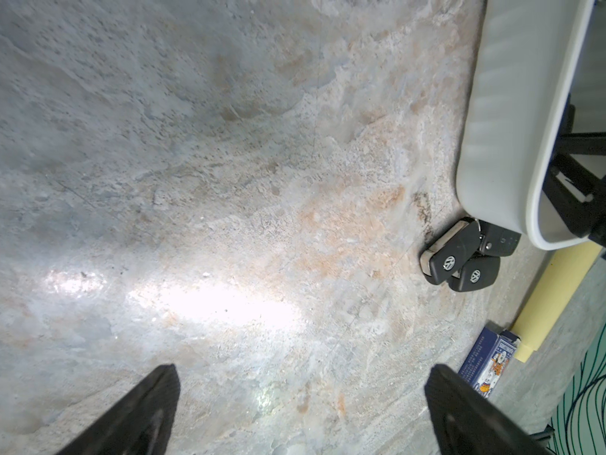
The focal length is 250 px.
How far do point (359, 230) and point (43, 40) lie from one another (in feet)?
0.603

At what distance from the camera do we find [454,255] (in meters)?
0.221

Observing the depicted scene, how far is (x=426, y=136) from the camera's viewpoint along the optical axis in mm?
194

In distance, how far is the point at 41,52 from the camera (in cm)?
9.9

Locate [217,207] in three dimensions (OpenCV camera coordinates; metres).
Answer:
(-0.048, -0.010, 0.142)

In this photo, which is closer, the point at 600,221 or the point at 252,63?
the point at 252,63

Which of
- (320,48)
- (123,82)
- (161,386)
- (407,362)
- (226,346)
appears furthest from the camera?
(407,362)

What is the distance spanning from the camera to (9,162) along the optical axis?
10.3cm

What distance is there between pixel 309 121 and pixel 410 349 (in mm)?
230

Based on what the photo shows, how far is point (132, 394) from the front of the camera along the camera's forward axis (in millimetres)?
77

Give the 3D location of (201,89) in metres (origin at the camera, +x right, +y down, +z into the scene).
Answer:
(-0.050, -0.063, 0.125)

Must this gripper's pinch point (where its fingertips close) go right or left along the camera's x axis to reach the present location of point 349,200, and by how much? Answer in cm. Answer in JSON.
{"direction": "right", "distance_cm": 3.3}

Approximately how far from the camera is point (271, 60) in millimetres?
135

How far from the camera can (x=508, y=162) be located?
0.169 meters

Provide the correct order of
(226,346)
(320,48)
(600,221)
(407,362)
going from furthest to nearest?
1. (407,362)
2. (600,221)
3. (226,346)
4. (320,48)

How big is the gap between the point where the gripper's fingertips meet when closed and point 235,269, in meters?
0.079

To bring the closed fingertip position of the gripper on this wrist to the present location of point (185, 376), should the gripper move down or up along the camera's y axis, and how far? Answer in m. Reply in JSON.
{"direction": "down", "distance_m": 0.037}

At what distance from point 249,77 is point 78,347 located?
0.519 ft

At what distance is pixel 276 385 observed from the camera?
0.194 metres

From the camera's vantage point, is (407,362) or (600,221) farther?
(407,362)

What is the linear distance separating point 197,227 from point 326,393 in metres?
0.176

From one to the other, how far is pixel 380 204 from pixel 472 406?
0.137 metres

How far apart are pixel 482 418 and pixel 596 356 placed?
80.2 cm

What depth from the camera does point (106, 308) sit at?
0.131 metres

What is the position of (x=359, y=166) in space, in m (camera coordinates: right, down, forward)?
(0.038, -0.039, 0.176)

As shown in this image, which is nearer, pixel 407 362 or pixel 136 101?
pixel 136 101

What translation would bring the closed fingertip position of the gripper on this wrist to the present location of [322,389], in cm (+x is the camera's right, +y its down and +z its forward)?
(1.8, 7.9, 12.3)
